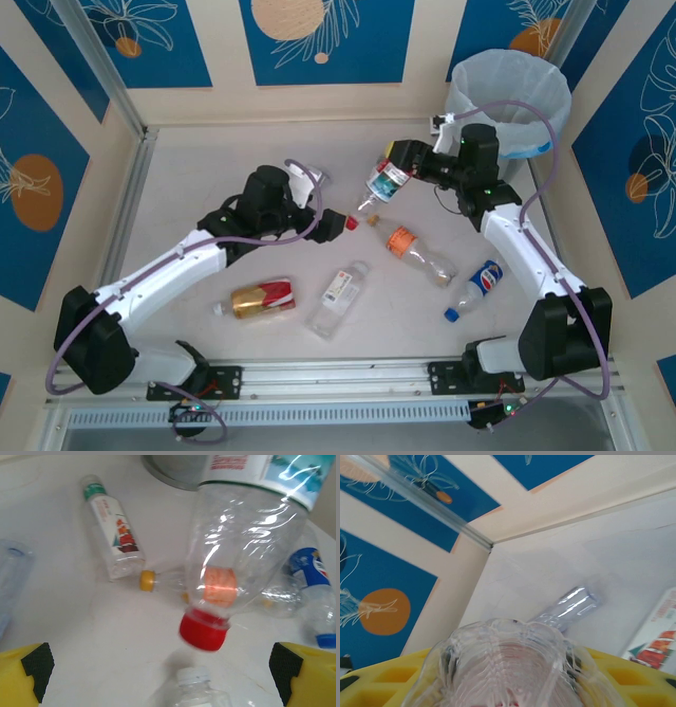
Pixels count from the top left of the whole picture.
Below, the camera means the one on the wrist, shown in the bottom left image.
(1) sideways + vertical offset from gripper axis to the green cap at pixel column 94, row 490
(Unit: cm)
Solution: left by 10.8; up by 3.4
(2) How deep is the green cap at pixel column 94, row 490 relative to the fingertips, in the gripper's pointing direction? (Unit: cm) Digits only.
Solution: 32.5
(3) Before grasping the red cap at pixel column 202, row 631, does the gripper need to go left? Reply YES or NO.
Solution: NO
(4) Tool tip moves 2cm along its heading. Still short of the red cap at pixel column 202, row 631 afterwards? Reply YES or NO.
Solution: YES
